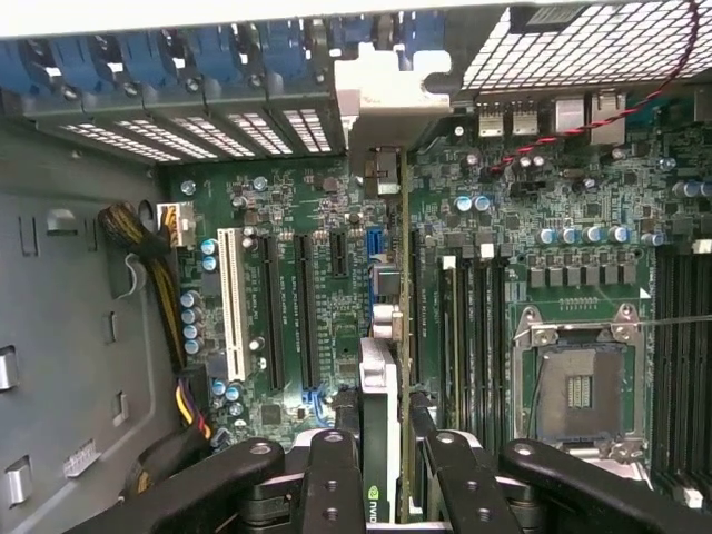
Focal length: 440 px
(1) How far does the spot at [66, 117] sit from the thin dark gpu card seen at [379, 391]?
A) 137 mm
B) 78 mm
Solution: A
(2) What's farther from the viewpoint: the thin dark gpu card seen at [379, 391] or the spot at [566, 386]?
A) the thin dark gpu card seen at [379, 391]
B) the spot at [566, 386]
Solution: B
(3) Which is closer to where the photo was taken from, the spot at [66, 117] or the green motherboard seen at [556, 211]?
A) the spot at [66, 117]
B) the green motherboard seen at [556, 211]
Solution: A
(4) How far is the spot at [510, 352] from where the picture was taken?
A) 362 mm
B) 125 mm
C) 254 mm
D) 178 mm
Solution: C
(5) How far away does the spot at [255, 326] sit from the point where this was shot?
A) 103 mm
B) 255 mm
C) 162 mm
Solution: B
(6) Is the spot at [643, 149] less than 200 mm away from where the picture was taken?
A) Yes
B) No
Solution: B
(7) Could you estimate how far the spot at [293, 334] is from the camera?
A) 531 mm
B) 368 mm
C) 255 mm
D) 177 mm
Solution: C
